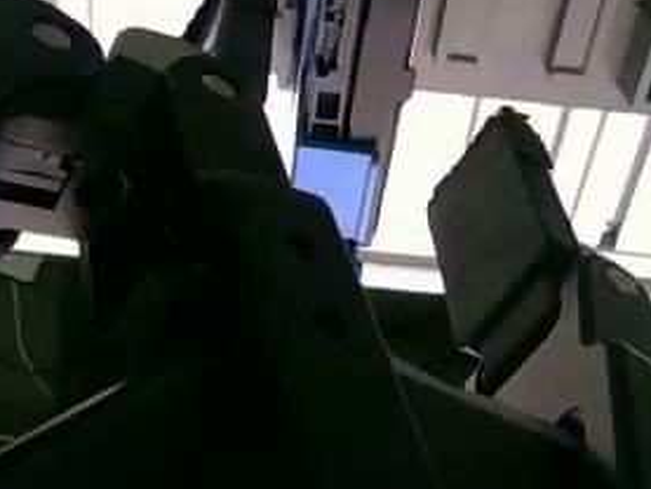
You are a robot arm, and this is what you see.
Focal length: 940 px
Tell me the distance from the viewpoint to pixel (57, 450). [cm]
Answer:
7.0 cm.
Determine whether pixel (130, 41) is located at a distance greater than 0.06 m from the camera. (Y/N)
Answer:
Y.
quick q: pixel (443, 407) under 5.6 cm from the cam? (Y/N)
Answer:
N.
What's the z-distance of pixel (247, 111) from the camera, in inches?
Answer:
4.3 in.
